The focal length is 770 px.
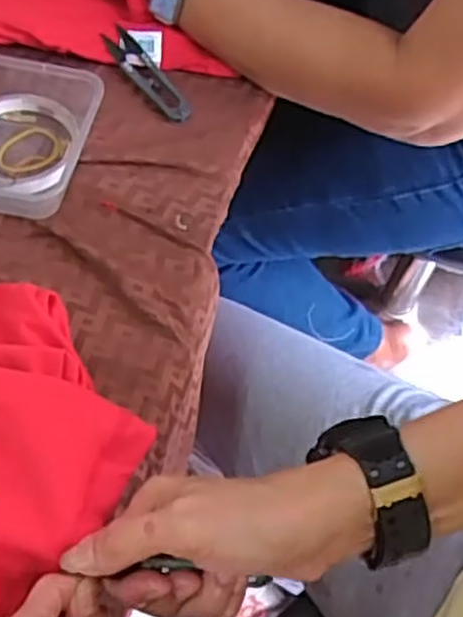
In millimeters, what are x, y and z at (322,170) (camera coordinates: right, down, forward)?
(82, -126, 698)

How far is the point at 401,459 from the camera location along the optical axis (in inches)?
14.05

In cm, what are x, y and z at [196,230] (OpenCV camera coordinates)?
(-2.4, -5.3, 51.7)

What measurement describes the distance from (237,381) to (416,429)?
25.9cm

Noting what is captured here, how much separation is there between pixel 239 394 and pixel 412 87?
0.871 ft

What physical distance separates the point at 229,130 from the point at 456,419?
11.47 inches

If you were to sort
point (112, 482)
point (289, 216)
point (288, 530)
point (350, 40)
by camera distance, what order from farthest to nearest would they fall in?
point (289, 216), point (350, 40), point (112, 482), point (288, 530)

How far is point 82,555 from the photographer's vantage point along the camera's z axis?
349mm

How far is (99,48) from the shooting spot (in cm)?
58.1

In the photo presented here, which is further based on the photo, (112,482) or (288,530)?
(112,482)

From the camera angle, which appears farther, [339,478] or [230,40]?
[230,40]

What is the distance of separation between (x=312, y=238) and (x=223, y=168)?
0.23m

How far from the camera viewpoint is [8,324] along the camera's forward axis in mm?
428

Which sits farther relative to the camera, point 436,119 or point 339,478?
point 436,119

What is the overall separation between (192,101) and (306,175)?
163mm

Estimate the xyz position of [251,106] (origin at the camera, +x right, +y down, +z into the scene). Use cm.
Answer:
(1.5, -15.7, 59.0)

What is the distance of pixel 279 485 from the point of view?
0.35 m

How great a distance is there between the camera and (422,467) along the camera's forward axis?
1.200 ft

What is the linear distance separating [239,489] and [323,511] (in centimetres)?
3.8

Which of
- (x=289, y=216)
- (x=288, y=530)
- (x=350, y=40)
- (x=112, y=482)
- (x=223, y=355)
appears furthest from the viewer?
(x=289, y=216)

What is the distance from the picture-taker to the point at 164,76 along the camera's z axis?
57.4cm

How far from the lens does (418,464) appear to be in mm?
365

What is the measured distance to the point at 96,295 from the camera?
489 millimetres
